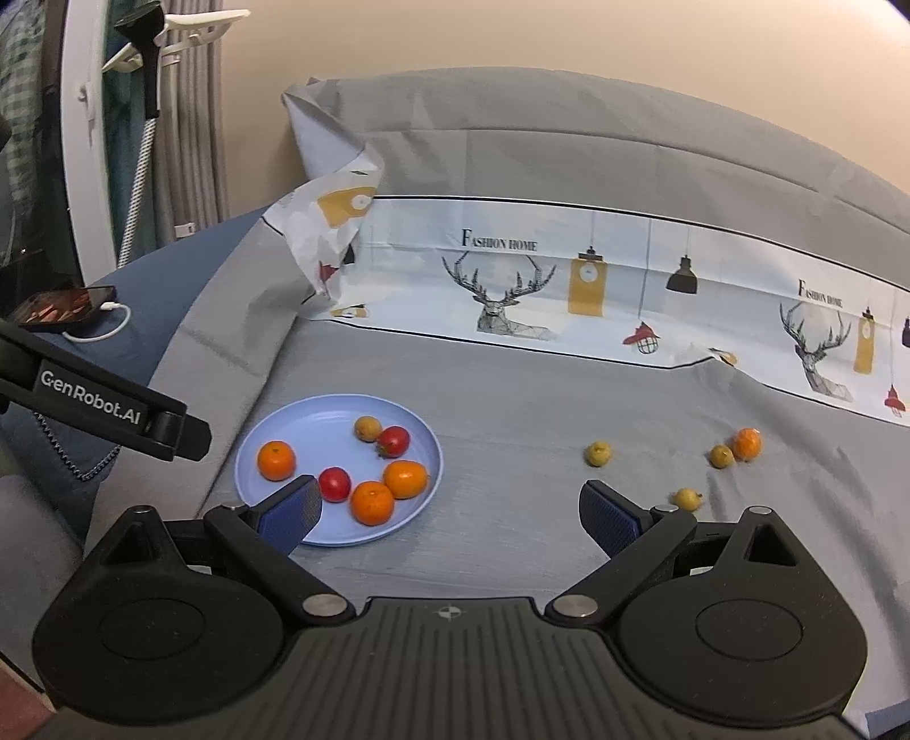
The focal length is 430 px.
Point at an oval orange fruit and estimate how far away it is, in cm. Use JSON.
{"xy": [405, 479], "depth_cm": 35.3}
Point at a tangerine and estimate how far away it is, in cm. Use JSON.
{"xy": [276, 461], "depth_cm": 35.4}
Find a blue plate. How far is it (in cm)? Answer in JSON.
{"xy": [317, 425], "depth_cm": 42.9}
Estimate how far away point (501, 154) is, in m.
0.614
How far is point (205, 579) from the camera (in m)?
0.057
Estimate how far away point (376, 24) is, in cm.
65.1
